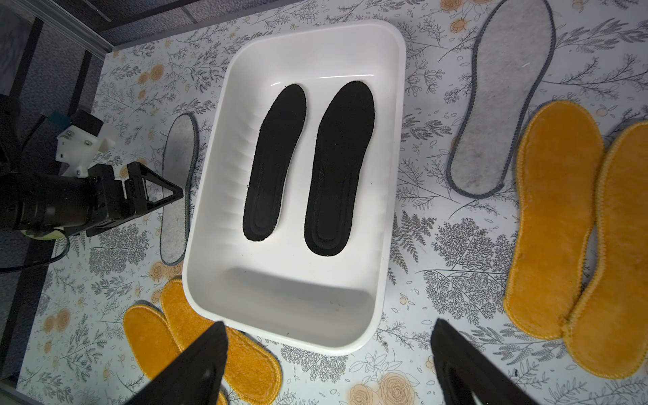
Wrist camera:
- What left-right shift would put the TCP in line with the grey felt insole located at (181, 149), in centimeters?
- 27.1 cm left
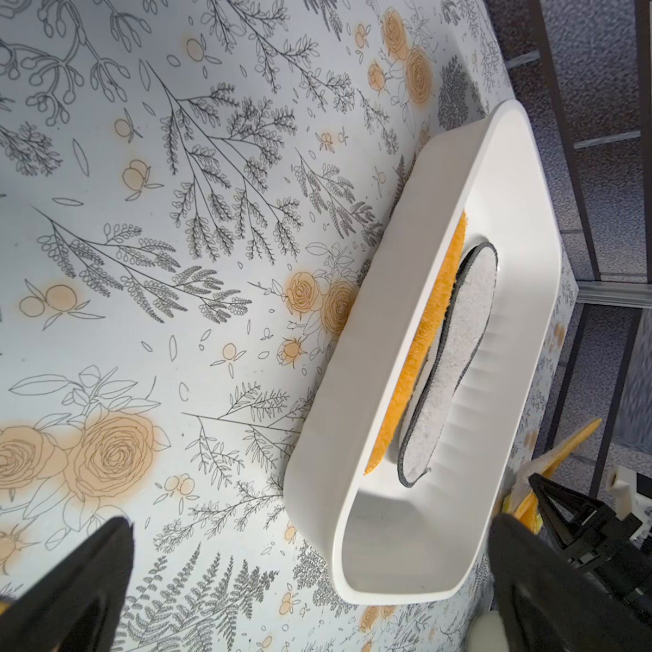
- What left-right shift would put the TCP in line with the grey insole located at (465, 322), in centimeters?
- 16.6 cm right
